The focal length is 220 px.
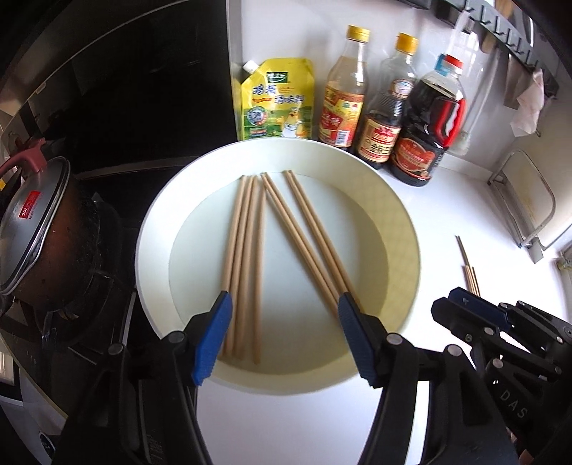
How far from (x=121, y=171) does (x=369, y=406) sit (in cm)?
58.6

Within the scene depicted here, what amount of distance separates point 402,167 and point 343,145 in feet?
0.390

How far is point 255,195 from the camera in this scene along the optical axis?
0.282 meters

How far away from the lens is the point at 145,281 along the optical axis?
0.171 meters

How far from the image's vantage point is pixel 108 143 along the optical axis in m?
0.307

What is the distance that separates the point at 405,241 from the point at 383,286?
5.7 centimetres

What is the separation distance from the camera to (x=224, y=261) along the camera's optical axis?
0.239 metres

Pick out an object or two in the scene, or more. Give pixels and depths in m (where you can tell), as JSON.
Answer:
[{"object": "round white basin", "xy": [400, 215], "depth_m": 0.225}, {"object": "lidded pot", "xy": [31, 228]}, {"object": "yellow seasoning pouch", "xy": [275, 103], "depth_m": 0.329}, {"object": "wire rack", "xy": [525, 200]}]

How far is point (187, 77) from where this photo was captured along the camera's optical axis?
0.750ft

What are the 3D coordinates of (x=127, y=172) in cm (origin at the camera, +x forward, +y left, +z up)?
(35.5, 32.9, 13.9)

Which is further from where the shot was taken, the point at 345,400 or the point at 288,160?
the point at 288,160

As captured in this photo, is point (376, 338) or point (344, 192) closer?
point (376, 338)

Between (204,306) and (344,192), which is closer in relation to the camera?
(204,306)

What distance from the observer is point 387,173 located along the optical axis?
1.224ft

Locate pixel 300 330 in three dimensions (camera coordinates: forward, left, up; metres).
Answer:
(0.203, -0.015, -0.090)

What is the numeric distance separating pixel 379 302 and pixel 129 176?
48.4 centimetres

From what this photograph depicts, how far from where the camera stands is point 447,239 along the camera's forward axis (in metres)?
0.300

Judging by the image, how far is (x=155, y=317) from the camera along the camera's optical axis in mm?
152
